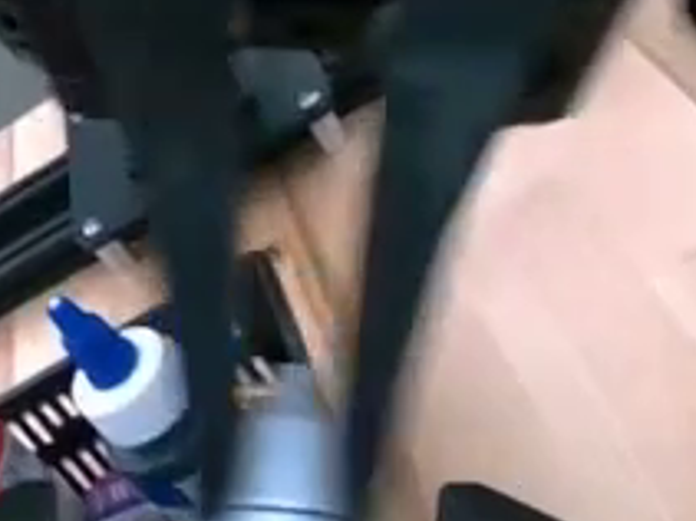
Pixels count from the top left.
The point at (641, 384) lies at roughly 12.4 inches from the camera.
From the lens, the point at (1, 509) is about 3.7 inches away.
Measured from the camera, the point at (291, 344) is 12.5 inches away.
The point at (671, 357) sits 12.5 inches from the camera.
The point at (169, 232) is at a depth of 5.0 inches.
In this photo, of the point at (153, 479) and the point at (153, 143), the one closer to the camera is the point at (153, 143).
The vector from the point at (671, 357) to the point at (153, 143) has a length of 8.8 inches.
